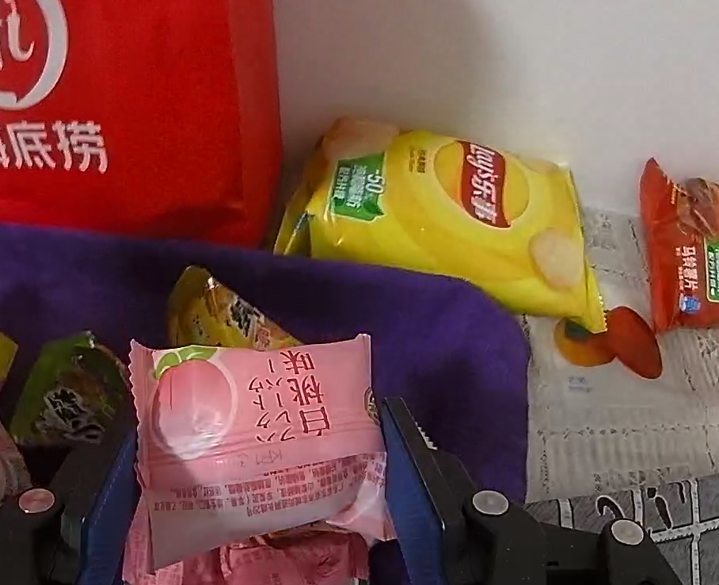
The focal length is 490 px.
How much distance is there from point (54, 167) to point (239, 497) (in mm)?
194

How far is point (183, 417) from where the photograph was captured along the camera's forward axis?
0.316 feet

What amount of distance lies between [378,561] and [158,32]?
21.2 centimetres

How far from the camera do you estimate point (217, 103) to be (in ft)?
0.567

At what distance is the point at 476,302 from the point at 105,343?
182 millimetres

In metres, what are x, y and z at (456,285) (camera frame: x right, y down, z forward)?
(0.046, -0.003, 0.229)

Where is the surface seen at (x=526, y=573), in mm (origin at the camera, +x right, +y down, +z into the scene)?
(27, 42, 63)

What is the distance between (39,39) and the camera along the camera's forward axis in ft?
0.482

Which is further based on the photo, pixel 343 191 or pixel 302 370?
pixel 343 191

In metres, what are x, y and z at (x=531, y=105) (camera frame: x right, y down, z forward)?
(0.116, -0.118, 0.288)

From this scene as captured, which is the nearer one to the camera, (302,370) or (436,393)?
(302,370)

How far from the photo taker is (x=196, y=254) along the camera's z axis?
8.89 inches

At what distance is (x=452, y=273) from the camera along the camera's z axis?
0.244m

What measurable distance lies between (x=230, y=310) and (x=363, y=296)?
72mm

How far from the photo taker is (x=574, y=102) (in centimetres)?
28.4

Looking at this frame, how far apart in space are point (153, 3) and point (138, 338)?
15.7cm

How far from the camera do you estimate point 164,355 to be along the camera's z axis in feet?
0.336

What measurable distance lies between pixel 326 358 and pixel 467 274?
149mm

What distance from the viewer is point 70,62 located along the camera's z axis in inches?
6.15

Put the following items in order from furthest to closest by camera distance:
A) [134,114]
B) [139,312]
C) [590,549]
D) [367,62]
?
[367,62]
[139,312]
[134,114]
[590,549]

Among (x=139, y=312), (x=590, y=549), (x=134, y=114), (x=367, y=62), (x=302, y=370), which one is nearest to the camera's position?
(x=590, y=549)

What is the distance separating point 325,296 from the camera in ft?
0.758

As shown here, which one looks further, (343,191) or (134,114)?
(343,191)
